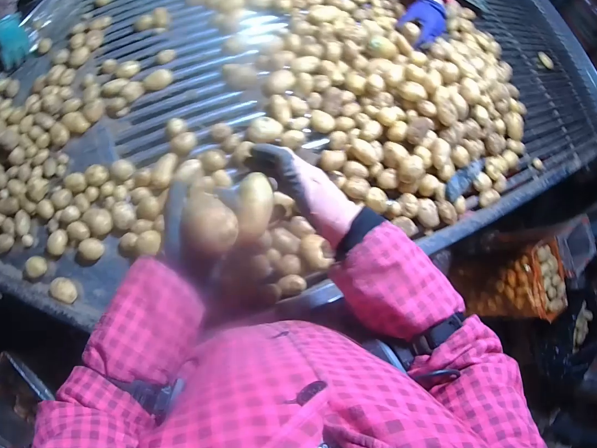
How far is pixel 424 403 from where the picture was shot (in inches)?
7.85

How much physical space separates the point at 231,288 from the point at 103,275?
0.230m

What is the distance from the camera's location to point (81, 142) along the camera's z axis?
0.559 metres

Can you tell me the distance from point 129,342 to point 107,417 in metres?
0.082

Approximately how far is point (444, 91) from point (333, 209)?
44.3 centimetres

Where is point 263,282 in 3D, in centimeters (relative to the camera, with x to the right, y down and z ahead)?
(-5.6, 9.5, 53.8)

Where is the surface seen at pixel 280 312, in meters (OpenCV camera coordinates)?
(-0.028, 0.143, 0.533)

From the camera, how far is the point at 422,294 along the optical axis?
0.331m

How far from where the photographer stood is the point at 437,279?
342 millimetres

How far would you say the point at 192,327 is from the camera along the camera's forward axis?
0.342 m

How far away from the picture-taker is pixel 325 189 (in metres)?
0.371

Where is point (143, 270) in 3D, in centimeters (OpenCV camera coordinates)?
(-16.1, 4.7, 32.3)

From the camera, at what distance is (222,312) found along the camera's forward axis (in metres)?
0.516

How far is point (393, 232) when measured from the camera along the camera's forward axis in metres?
0.359

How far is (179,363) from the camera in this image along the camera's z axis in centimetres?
32.8
